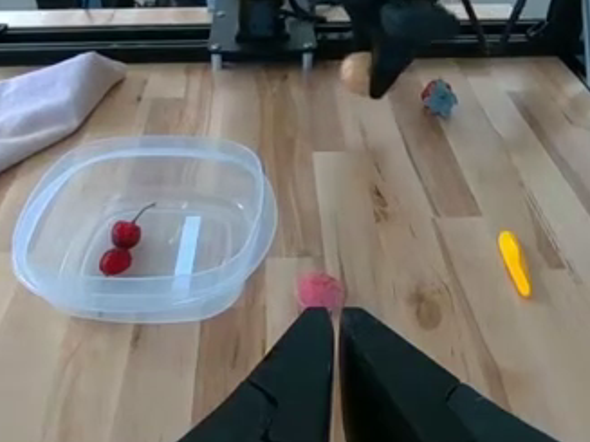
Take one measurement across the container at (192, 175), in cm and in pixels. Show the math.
Actual span ≈ 19.1 cm
Edge pixels: (15, 229), (275, 229)
Apparent span = 275 - 15 = 260 px
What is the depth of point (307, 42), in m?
0.688
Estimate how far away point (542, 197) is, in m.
0.497
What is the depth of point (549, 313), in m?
0.397
